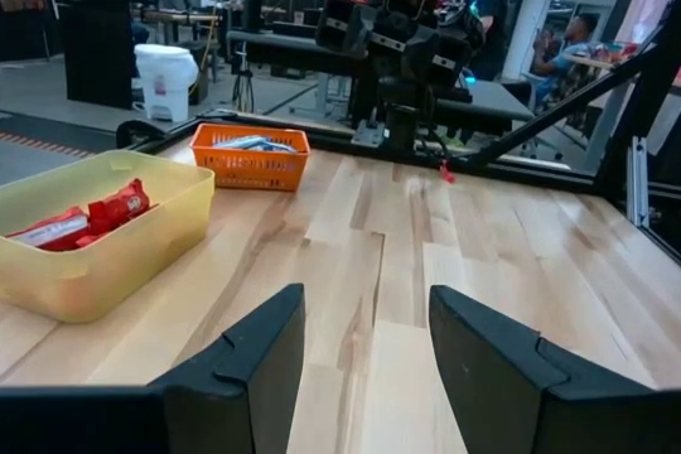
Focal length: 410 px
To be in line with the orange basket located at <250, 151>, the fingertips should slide 11cm to the left.
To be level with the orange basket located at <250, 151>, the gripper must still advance 42cm.
